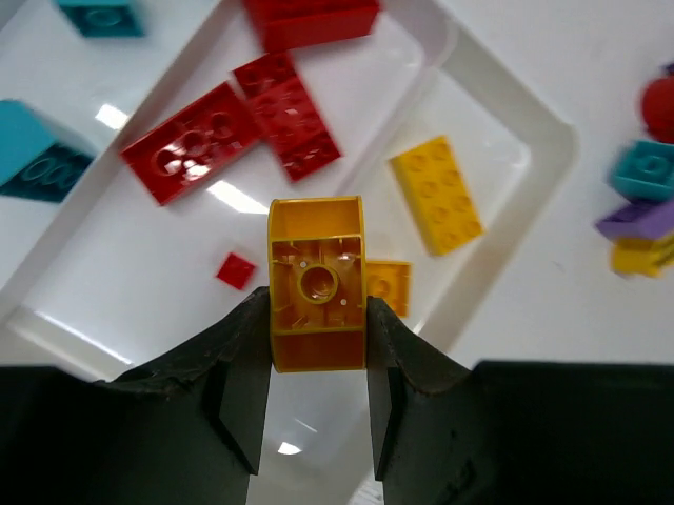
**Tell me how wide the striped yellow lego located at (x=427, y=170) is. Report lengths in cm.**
3.3 centimetres

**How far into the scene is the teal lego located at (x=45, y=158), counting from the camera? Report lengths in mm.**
159 millimetres

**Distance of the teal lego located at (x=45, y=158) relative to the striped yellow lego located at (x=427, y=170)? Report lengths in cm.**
18.0 centimetres

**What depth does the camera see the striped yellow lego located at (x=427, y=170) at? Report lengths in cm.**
23.3 centimetres

